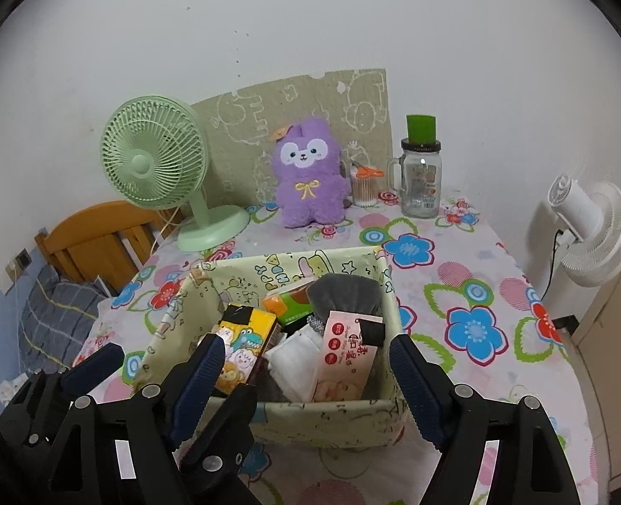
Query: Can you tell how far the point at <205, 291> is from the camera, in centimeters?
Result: Maybe 26.5 cm.
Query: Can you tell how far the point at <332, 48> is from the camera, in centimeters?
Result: Maybe 41.3 cm.
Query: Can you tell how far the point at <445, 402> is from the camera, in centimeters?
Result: Maybe 6.5 cm.
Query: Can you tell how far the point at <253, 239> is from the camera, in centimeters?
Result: Maybe 49.4 cm.
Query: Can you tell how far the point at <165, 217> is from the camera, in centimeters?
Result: Maybe 62.7 cm.
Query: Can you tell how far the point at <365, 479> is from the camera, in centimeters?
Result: Maybe 14.8 cm.
